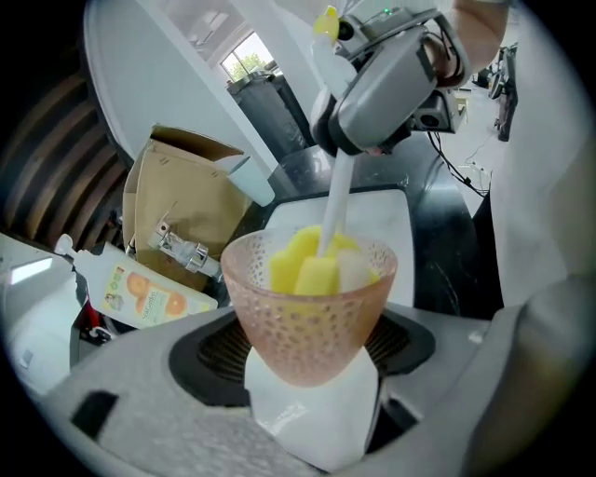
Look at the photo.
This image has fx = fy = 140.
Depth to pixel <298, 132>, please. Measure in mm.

Approximately 1083mm.

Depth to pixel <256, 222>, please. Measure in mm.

Approximately 358mm.

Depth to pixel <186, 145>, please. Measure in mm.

Approximately 248mm.

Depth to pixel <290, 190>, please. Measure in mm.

Approximately 369mm.

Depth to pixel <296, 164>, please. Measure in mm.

Approximately 448mm.

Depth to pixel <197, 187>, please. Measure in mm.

Approximately 275mm.

